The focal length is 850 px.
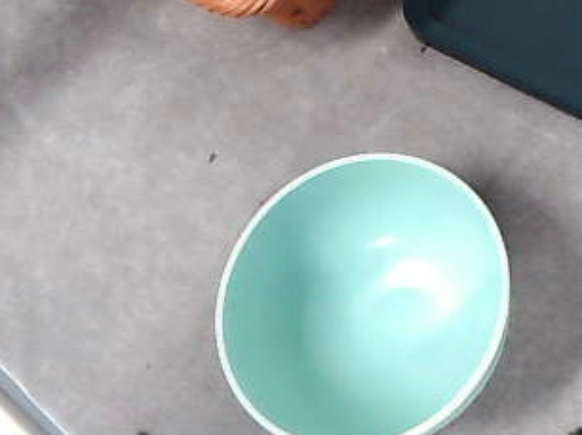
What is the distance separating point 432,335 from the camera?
35.8 cm

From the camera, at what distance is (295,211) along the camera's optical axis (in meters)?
0.36

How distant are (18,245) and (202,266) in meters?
0.12

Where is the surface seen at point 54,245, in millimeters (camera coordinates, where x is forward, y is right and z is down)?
(473, -127, 16)

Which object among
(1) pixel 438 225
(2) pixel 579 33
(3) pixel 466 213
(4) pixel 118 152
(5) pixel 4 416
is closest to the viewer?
(3) pixel 466 213

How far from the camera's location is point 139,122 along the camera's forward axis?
1.579 ft

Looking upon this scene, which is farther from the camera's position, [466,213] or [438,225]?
[438,225]

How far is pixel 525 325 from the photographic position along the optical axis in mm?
346

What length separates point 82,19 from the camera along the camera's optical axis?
1.750 ft

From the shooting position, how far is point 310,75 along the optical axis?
44.3 cm

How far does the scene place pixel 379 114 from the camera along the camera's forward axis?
0.42 meters

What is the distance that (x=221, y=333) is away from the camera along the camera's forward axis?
0.35m

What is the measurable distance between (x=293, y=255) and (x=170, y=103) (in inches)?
5.93

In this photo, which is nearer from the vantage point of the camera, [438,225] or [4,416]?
[438,225]

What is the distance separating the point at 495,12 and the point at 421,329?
15.8cm

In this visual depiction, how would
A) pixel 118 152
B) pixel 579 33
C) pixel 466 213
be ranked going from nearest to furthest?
pixel 466 213 → pixel 579 33 → pixel 118 152

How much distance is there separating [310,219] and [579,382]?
5.04 inches

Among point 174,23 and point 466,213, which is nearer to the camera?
point 466,213

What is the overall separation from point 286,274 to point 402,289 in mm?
52

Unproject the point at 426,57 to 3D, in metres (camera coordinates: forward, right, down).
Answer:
(0.416, 0.066, -0.078)

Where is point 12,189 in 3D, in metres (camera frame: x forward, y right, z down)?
(0.503, -0.157, -0.016)

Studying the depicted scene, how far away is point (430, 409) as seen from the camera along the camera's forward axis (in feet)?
1.09

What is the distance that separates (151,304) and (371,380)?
0.13m
